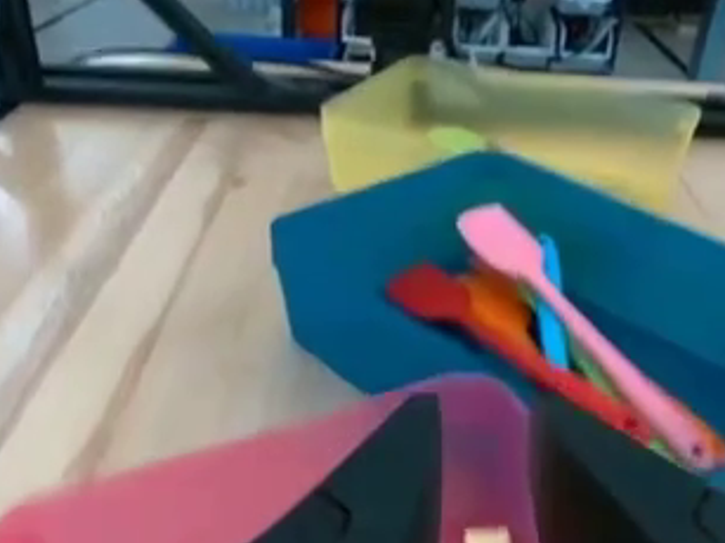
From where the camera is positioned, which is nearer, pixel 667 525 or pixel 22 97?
pixel 667 525

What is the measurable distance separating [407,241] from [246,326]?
112mm

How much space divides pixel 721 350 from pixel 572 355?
93mm

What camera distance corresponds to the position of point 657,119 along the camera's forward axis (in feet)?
2.06

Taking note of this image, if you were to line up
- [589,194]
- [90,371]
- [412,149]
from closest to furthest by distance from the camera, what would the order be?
[90,371], [589,194], [412,149]

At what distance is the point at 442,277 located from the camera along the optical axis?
1.539 ft

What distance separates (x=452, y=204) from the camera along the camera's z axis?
496 mm

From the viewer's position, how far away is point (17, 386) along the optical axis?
40.0cm

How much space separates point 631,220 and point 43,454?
1.100 feet

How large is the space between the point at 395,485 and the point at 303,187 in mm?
546

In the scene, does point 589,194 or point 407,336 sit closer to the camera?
point 407,336

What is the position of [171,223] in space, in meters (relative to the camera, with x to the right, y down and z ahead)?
(-0.135, -0.034, 0.554)

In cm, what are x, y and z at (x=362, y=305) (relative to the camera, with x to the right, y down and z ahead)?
(0.1, 1.6, 36.2)

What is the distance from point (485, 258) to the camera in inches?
17.07

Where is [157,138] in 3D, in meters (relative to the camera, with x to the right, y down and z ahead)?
(-0.181, -0.118, 0.694)

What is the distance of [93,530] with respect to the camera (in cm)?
25.8

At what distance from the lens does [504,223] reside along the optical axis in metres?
0.46

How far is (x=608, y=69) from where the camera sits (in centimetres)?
227.8

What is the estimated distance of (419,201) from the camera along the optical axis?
48.0 cm

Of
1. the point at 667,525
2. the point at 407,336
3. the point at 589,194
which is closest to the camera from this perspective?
the point at 667,525

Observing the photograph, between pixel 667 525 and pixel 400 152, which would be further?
pixel 400 152

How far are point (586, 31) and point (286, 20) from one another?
41.68 inches

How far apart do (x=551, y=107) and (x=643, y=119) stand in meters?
0.08
